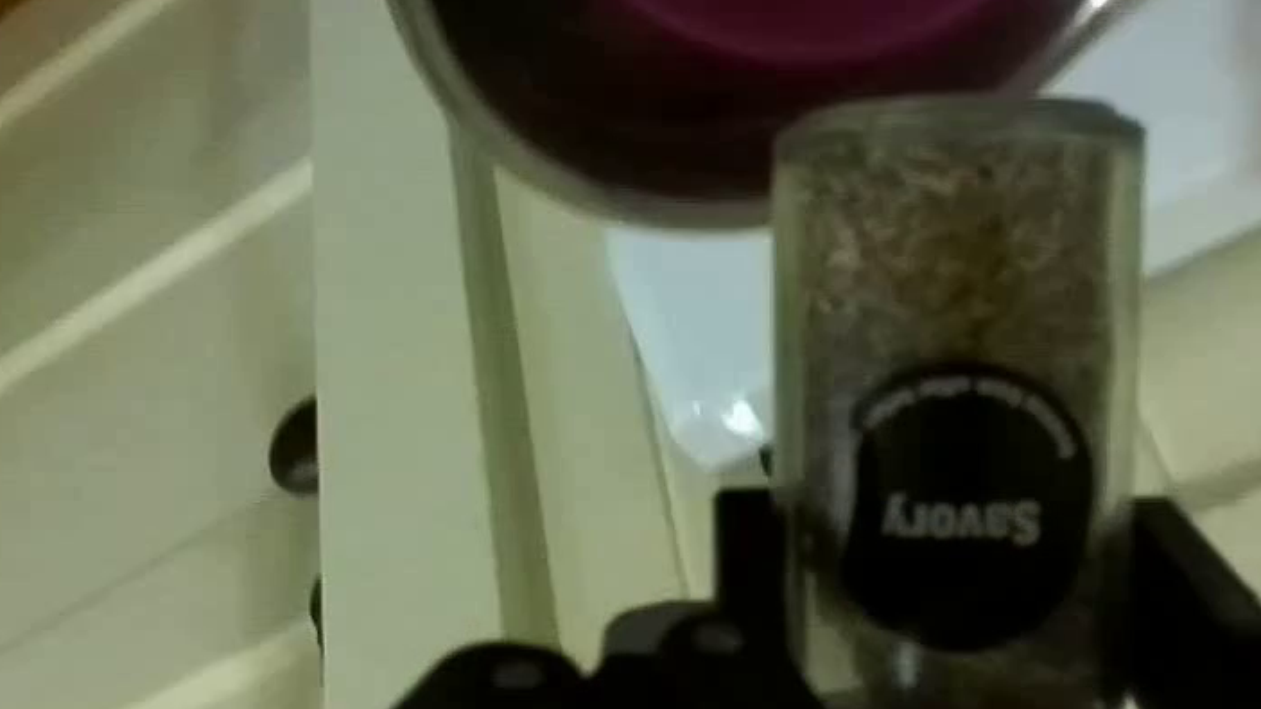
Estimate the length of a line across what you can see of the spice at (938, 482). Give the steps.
Real size ≈ 3.9 cm
Opposite edges: (776, 479), (1131, 486)
Size in pixels = √((1131 - 776)² + (486 - 479)²) = 355 px
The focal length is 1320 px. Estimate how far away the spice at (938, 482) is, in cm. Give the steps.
Distance = focal length × real size / size in pixels = 1320 × 3.9 / 355 = 14.5 cm
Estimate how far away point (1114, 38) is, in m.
0.383
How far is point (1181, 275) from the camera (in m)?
0.421
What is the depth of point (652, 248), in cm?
44.4
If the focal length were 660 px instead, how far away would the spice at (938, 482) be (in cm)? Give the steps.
Distance = focal length × real size / size in pixels = 660 × 3.9 / 355 = 7.3 cm
